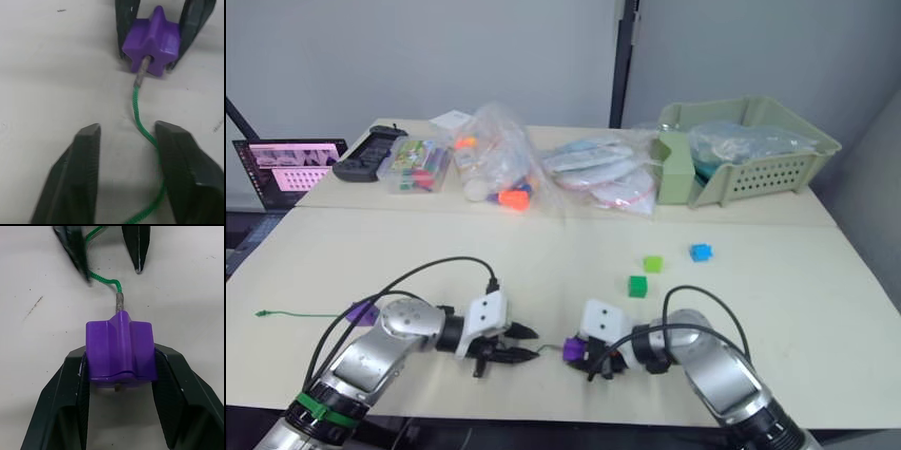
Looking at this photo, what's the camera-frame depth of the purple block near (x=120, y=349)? 0.075 meters
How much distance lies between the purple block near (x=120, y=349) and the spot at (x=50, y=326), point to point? 0.054 meters
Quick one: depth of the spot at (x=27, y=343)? 0.103 meters
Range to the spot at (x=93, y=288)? 0.119 meters
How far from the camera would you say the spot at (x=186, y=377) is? 0.067 meters
